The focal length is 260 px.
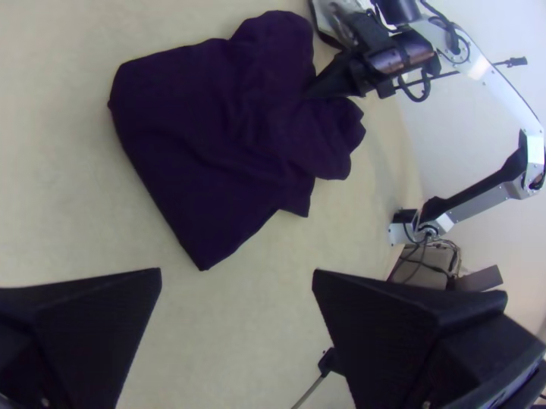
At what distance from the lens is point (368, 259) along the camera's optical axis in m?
0.494

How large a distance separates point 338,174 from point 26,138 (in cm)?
38.6

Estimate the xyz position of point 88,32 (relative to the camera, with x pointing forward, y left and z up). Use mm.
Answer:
(185, 191, 193)

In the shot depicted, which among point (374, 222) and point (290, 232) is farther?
point (374, 222)

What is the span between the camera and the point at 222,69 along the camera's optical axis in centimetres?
26.0

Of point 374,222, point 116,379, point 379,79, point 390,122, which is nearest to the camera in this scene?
point 116,379

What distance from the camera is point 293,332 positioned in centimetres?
35.3

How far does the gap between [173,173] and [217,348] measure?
0.681 ft

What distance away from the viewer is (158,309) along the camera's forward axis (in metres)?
0.232

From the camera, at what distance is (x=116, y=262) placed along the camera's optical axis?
0.684 feet

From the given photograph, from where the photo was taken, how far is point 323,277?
0.100m

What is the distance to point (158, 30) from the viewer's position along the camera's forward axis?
0.785 ft

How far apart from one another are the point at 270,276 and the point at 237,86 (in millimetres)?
234

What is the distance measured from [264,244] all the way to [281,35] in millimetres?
278

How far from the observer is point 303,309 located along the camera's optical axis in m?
0.368

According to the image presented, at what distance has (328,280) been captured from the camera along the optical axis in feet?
0.314

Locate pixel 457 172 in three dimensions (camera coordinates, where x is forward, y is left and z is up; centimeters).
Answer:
(117.3, -102.7, 17.8)

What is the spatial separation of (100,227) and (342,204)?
1.192ft

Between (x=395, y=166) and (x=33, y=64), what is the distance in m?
0.715

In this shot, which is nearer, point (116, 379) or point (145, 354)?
point (116, 379)

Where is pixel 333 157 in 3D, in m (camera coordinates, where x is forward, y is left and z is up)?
(0.360, -0.086, 0.066)

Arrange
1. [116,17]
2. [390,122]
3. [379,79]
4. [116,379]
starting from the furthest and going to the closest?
[390,122] → [379,79] → [116,17] → [116,379]

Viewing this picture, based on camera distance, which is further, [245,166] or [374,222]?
[374,222]
